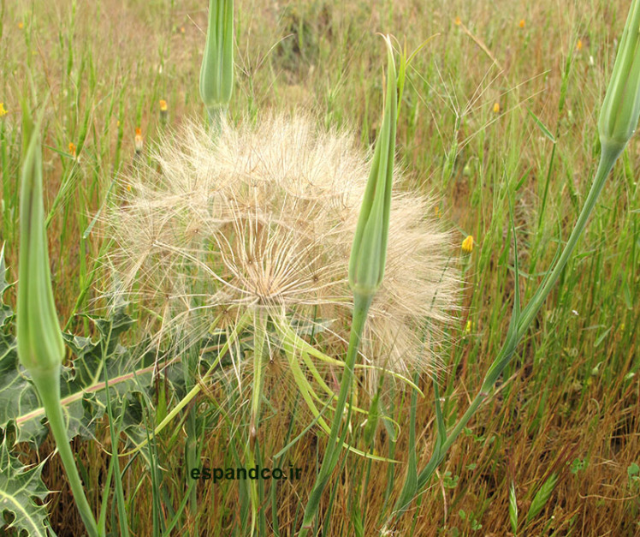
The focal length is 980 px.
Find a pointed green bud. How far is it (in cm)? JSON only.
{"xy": [34, 267], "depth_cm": 21.1}
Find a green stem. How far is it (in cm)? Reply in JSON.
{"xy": [521, 323], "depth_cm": 29.2}
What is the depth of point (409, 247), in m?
0.315
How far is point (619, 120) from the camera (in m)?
0.272
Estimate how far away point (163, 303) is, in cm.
32.4
